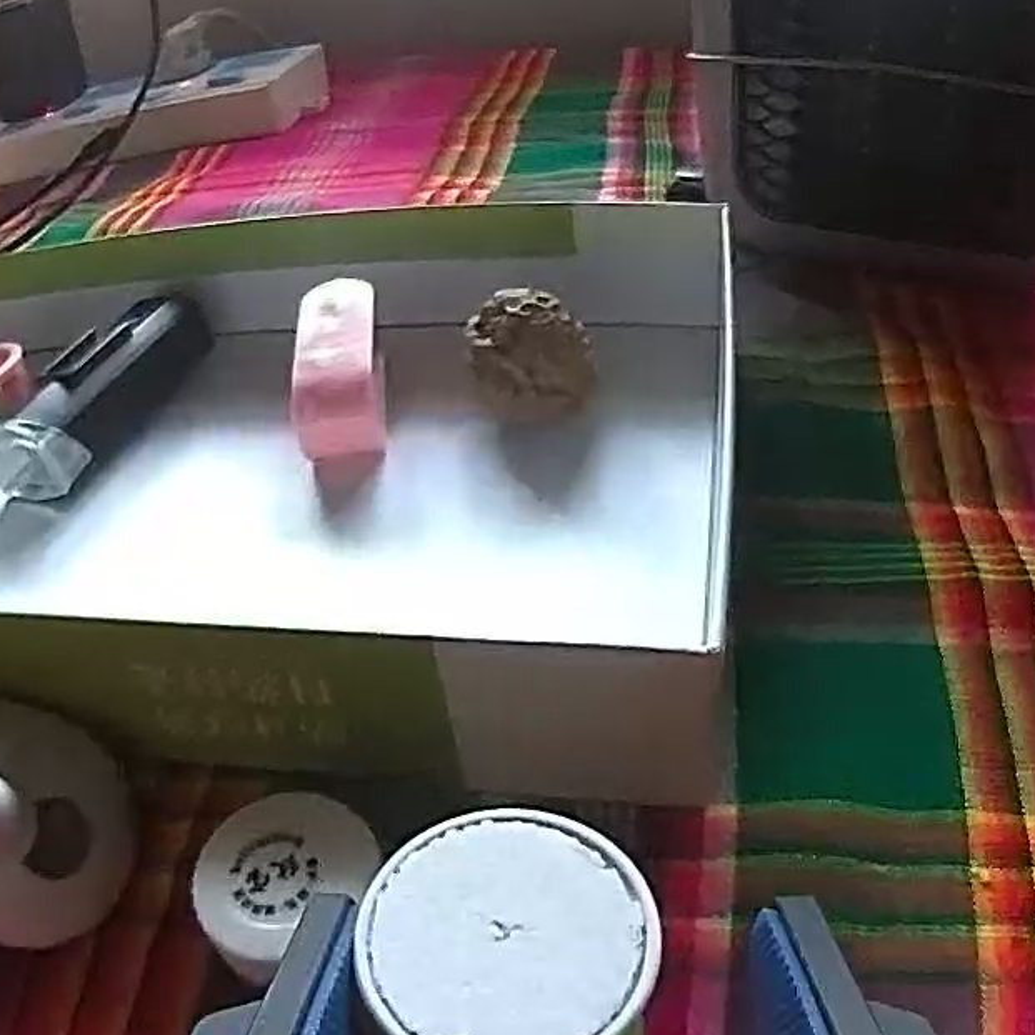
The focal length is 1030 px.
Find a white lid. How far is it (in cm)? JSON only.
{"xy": [512, 965], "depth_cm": 10.7}
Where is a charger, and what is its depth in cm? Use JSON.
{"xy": [30, 59], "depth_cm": 40.6}
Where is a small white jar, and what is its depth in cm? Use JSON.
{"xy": [279, 874], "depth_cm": 13.2}
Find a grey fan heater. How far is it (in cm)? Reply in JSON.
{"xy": [912, 65], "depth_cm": 21.4}
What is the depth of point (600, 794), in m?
0.153
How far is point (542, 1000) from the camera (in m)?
0.105
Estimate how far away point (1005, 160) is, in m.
0.222
